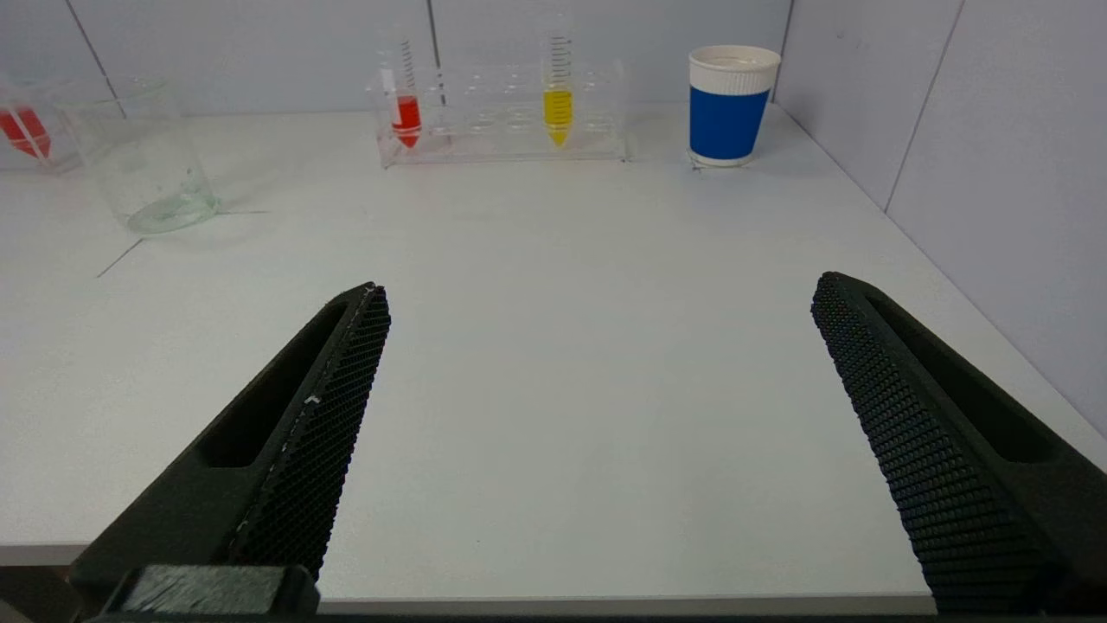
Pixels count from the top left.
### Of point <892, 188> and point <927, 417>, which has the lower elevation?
point <892, 188>

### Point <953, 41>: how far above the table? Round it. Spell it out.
thirteen centimetres

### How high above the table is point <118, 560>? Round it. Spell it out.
sixteen centimetres

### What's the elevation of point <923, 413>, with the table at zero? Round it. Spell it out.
fifteen centimetres

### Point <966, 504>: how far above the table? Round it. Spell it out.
fifteen centimetres

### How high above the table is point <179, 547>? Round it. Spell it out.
sixteen centimetres

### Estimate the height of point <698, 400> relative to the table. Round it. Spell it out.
zero centimetres

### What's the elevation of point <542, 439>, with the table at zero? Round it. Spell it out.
zero centimetres

